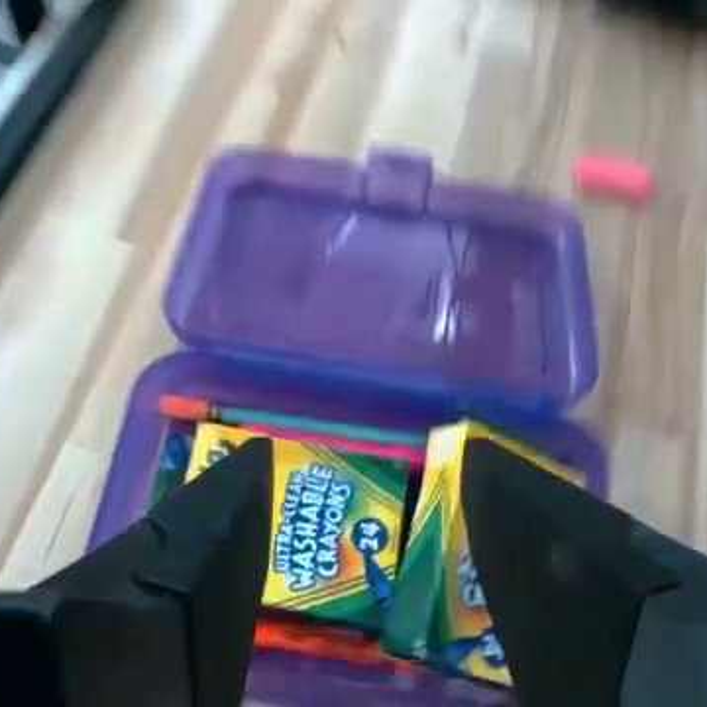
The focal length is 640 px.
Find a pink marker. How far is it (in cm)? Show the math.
Pixel: (611, 175)
Endpoints: (574, 168), (651, 185)
Size in the image = √((651 − 574)² + (185 − 168)²) = 79 px
Physical size ≈ 5.0 cm
Depth = focal length × physical size / size in the image = 640 × 5.0 / 79 = 40.5 cm
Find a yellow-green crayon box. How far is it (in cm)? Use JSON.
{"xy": [340, 491], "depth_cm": 28.2}
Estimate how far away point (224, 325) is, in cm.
34.6
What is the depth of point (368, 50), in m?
0.439
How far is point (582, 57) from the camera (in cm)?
45.0
